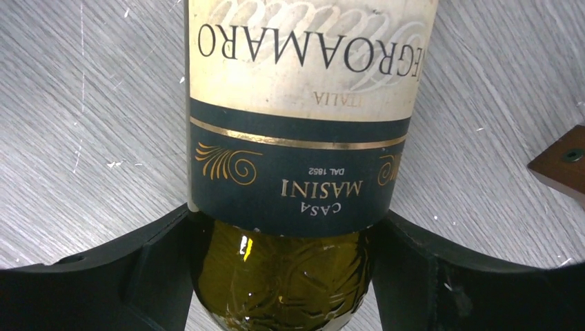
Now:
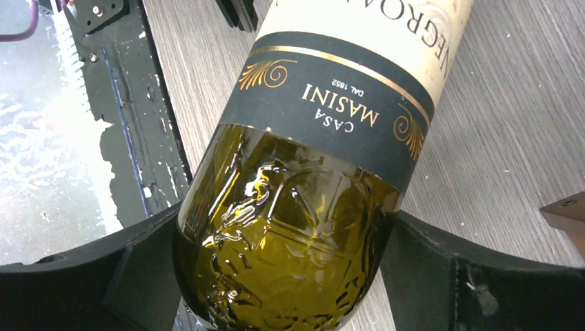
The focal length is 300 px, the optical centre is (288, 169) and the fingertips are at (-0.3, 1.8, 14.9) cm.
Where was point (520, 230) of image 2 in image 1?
[506, 199]
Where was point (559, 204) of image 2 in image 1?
[557, 158]
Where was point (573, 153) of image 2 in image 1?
[564, 73]
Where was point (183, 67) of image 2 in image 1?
out of view
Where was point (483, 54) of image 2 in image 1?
out of view
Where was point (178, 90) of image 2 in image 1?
out of view
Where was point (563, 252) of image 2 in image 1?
[557, 205]
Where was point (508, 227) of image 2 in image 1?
[492, 201]
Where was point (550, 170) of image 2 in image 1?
[536, 109]
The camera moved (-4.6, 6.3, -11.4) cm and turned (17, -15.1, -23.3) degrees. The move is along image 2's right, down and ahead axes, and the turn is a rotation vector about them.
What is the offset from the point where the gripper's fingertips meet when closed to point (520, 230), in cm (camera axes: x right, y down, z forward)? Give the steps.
Same point in image 1: (506, 199)
Lens distortion: small
With the camera's turn undone = (506, 199) rotated by (-17, 15.1, 23.3) degrees = (639, 467)
Parallax in y = 467 − 230 = 237 px
Pixels from centre = 467 − 169 = 298 px
Depth = (focal length × move down − pixels from centre × move ahead) / parallax = (300 × 6.3 − 298 × (-11.4)) / 237 = (1890 − (-3397.2)) / 237 = 5287.2 / 237 = 22.3 cm
Right of the camera ≈ 17.5 cm
Down from the camera ≈ 4.6 cm
Offset = (right, down, depth) − fingertips = (17.5, 4.6, 22.3) − (-0.3, 1.8, 14.9) = (17.8, 2.8, 7.4) cm
Is that point where the fingertips would close? no
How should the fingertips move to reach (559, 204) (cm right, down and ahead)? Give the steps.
Same point in image 1: (557, 158)
Lens distortion: small
With the camera's turn undone = (557, 158) rotated by (-17, 15.1, 23.3) degrees = (746, 449)
Parallax in y = 449 − 204 = 245 px
Pixels from centre = 449 − 169 = 280 px
Depth = (focal length × move down − pixels from centre × move ahead) / parallax = (300 × 6.3 − 280 × (-11.4)) / 245 = (1890 − (-3192)) / 245 = 5082 / 245 = 20.7 cm
Right of the camera ≈ 19.0 cm
Down from the camera ≈ 2.5 cm
Offset = (right, down, depth) − fingertips = (19.0, 2.5, 20.7) − (-0.3, 1.8, 14.9) = (19.3, 0.7, 5.8) cm
Is that point where the fingertips would close? no
